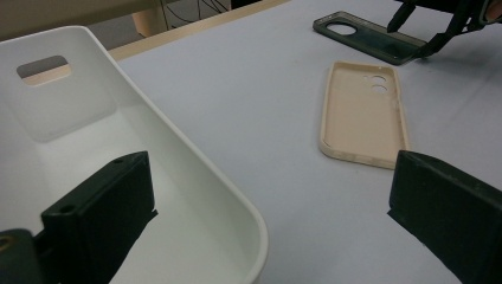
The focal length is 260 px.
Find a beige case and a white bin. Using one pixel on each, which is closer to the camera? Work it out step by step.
Beige case: at (364, 111), depth: about 28.6 cm
White bin: at (195, 165), depth: about 13.1 cm
Compare the depths: 13.1 < 28.6
Closer: white bin
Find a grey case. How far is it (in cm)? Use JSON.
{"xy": [371, 38], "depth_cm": 40.7}
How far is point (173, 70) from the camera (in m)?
0.359
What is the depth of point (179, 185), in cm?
20.7
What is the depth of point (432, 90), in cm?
31.3
